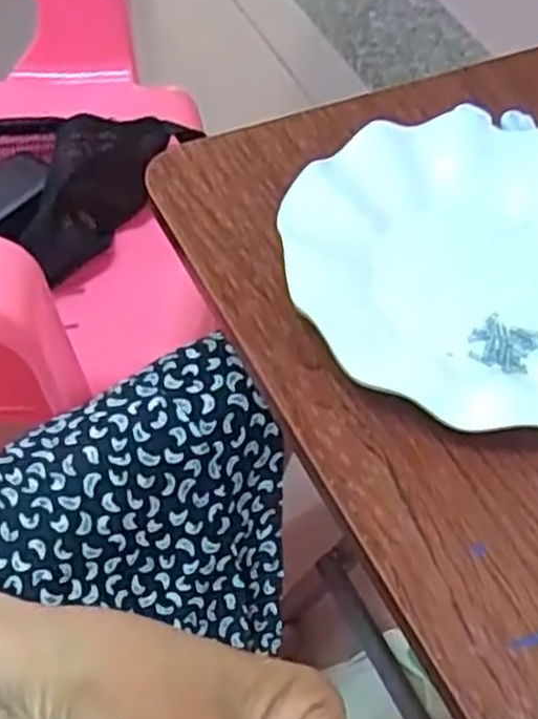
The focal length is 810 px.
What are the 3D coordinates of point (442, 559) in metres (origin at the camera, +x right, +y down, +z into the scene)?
(0.069, 0.080, 0.312)

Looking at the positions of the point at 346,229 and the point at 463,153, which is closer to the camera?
the point at 346,229

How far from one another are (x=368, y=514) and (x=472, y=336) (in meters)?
0.10

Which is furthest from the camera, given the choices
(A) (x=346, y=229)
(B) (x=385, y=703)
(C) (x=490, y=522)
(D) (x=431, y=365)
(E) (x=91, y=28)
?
(E) (x=91, y=28)

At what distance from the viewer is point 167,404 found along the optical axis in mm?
479

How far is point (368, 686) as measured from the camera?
29.36 inches

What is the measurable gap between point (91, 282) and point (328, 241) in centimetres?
35.5

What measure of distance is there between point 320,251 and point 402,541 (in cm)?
14.4

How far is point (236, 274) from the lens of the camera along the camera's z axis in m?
0.39

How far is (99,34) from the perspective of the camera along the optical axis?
0.96 meters

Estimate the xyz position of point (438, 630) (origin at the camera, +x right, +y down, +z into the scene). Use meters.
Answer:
(0.065, 0.103, 0.297)

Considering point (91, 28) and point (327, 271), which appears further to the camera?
point (91, 28)

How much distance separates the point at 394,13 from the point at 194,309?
1024 millimetres

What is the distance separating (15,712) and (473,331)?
0.850 feet

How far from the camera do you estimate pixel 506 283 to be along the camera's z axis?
394 millimetres

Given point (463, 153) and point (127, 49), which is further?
point (127, 49)

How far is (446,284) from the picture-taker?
0.39 meters

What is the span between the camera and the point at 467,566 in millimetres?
311

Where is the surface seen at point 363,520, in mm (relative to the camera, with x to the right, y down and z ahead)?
(38, 65, 319)

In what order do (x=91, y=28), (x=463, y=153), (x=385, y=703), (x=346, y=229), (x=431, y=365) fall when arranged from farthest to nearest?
(x=91, y=28) → (x=385, y=703) → (x=463, y=153) → (x=346, y=229) → (x=431, y=365)

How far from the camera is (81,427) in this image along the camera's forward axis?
0.47 meters

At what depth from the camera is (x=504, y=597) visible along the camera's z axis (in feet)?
0.99

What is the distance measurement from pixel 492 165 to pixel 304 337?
0.516 ft
